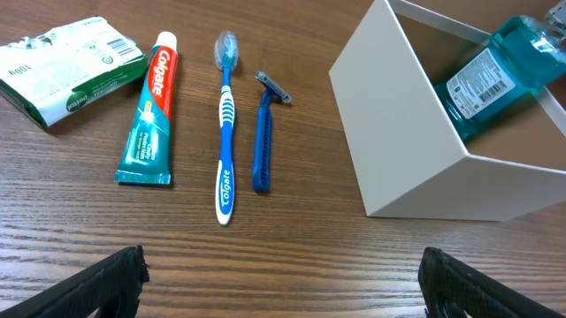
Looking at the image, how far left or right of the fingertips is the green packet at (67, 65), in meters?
left: 0.144 m
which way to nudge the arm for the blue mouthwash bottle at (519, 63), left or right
right
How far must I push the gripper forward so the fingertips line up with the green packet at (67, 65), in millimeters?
127 mm
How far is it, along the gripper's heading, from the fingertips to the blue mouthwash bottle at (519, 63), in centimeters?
22.1 cm
